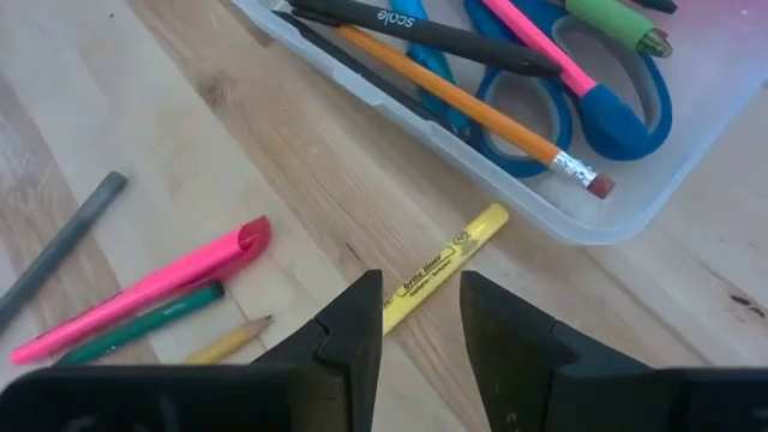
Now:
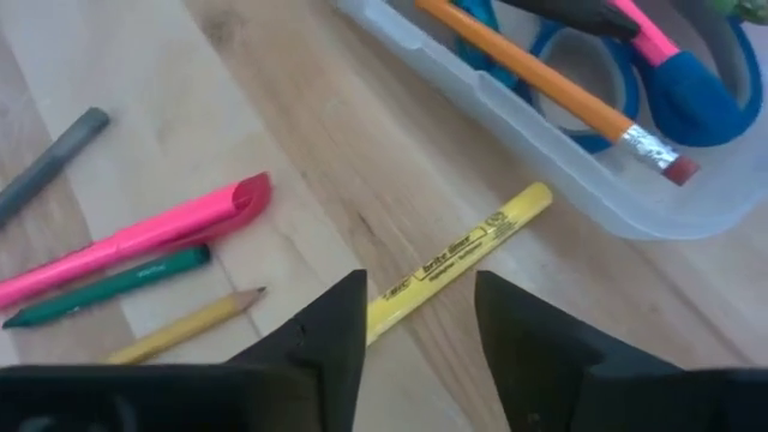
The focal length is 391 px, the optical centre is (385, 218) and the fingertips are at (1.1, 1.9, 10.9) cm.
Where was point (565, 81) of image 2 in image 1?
[504, 120]
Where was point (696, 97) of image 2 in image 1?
[615, 121]
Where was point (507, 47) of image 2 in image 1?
[456, 94]
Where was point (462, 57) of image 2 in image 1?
[422, 104]
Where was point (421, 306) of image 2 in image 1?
[406, 318]
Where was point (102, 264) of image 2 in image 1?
[132, 307]
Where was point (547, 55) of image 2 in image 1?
[491, 98]
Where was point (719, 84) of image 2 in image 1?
[629, 109]
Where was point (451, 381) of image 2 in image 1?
[438, 381]
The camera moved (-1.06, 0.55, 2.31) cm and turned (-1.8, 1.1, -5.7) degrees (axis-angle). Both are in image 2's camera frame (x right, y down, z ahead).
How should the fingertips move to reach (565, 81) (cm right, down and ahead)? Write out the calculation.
Same point in image 1: (504, 120)
Lens distortion: small
With the camera's turn undone = (504, 120) rotated by (1.8, -1.1, 5.7) degrees = (507, 119)
Parallax in x = 507 - 565 = -58 px
Pixels from centre = 507 - 385 = 122 px
Depth = (focal length · move right - pixels from centre · move ahead) / parallax = (391 · (-1.06) - 122 · 2.31) / (-58) = (-414.46 - 281.82) / (-58) = -696.28 / (-58) = 12.0 cm
Right of the camera = (x - centre x) · depth / focal length = (565 - 385) · 12.0 / 391 = 5.5 cm
Down from the camera = (y - centre y) · depth / focal length = (81 - 218) · 12.0 / 391 = -4.2 cm
Offset = (right, down, depth) - fingertips = (5.5, -4.2, 12.0) - (1.1, 1.9, 10.9) = (4.4, -6.1, 1.1) cm
Between the fingers? no
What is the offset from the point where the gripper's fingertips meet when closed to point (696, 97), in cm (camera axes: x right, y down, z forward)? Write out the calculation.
Same point in image 1: (615, 121)
Lens distortion: small
With the camera's turn undone = (615, 121) rotated by (1.8, -1.1, 5.7) degrees = (616, 132)
Parallax in x = 616 - 696 = -80 px
Pixels from centre = 616 - 385 = 231 px
Depth = (focal length · move right - pixels from centre · move ahead) / parallax = (391 · (-1.06) - 231 · 2.31) / (-80) = (-414.46 - 533.61) / (-80) = -948.07 / (-80) = 11.9 cm
Right of the camera = (x - centre x) · depth / focal length = (696 - 385) · 11.9 / 391 = 9.5 cm
Down from the camera = (y - centre y) · depth / focal length = (97 - 218) · 11.9 / 391 = -3.7 cm
Offset = (right, down, depth) - fingertips = (9.5, -3.7, 11.9) - (1.1, 1.9, 10.9) = (8.4, -5.6, 1.0) cm
Between the fingers? no
